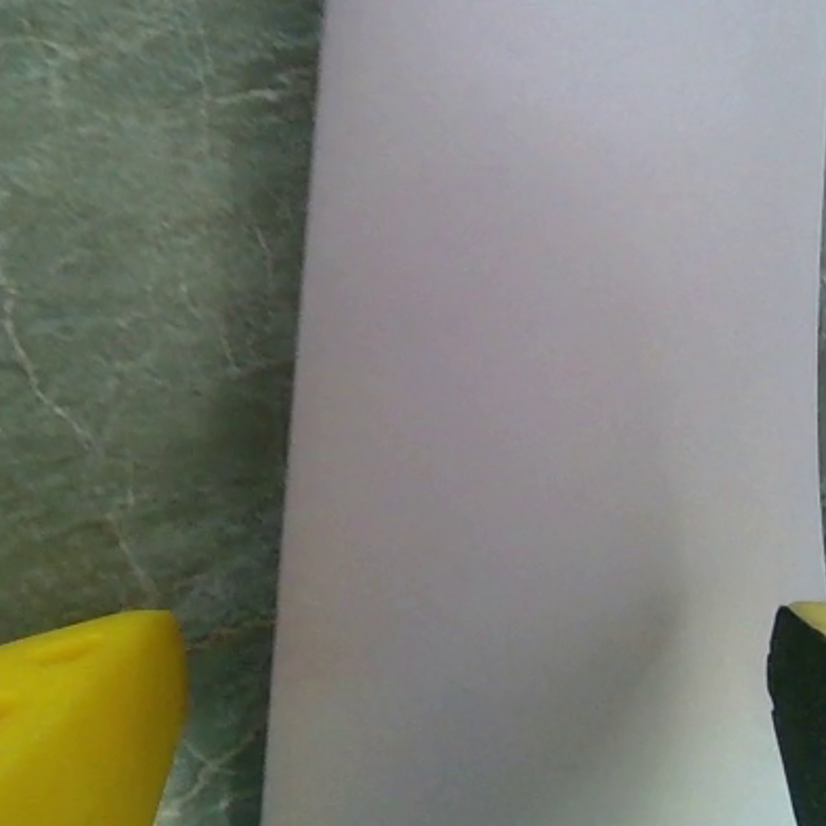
In the photo, the paper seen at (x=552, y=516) is found to the right of the gripper.
The approach depth from the fingertips to the paper is about 0.029 meters.
